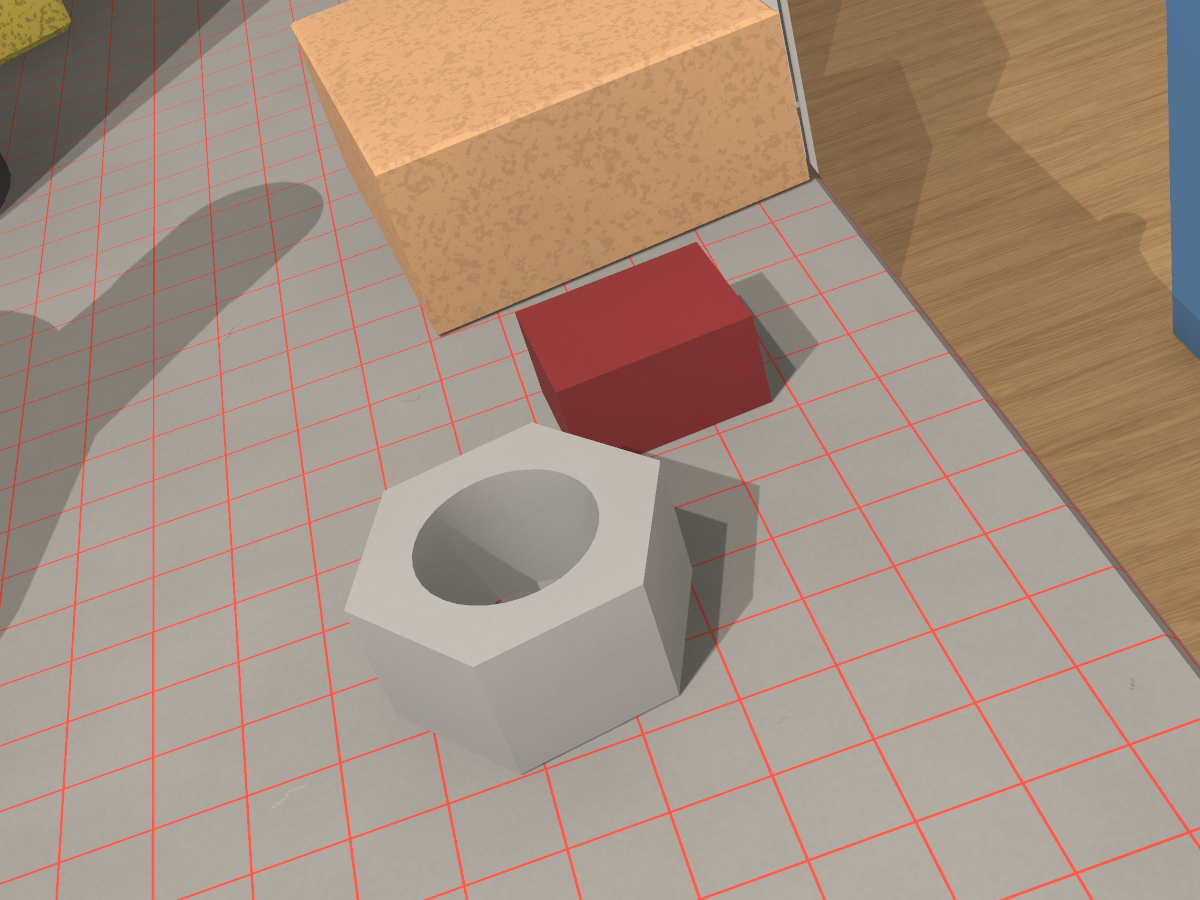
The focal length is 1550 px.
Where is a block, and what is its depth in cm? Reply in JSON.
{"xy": [647, 353], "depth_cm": 22.6}
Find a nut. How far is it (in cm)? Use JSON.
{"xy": [544, 641], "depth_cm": 18.2}
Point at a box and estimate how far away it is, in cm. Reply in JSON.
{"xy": [549, 132], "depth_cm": 25.9}
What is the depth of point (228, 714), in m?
0.214
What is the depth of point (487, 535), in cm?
21.2
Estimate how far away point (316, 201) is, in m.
0.325
